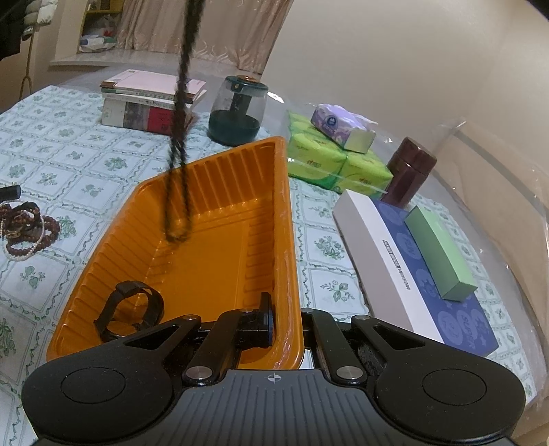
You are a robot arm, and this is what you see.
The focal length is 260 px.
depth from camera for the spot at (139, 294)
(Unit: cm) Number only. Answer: 21.3
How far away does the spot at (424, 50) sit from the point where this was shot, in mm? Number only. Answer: 962
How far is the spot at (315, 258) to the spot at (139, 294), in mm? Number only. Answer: 250
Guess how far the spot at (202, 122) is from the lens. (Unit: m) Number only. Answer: 0.612
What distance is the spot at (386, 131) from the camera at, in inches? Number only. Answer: 52.5
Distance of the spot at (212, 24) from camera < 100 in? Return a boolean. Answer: True
